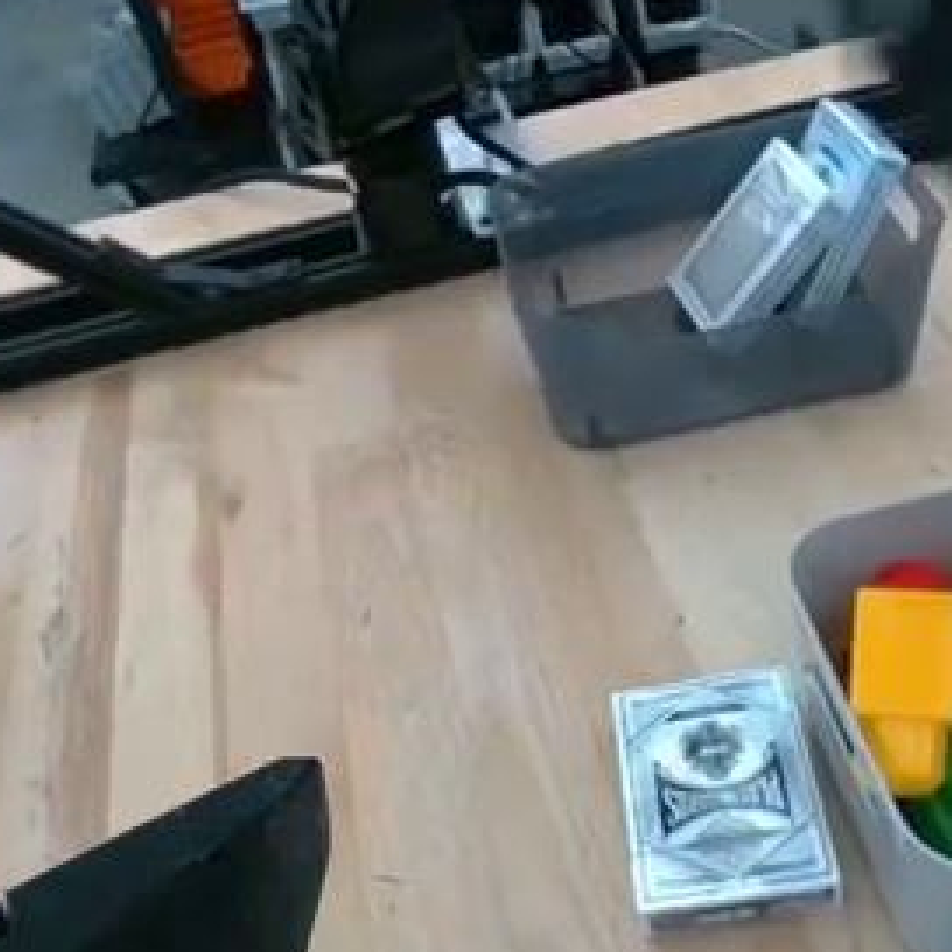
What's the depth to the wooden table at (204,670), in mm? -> 478
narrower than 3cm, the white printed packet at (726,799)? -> no
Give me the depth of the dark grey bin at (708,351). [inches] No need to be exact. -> 20
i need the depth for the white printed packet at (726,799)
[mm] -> 384
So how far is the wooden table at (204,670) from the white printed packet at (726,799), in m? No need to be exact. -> 0.24
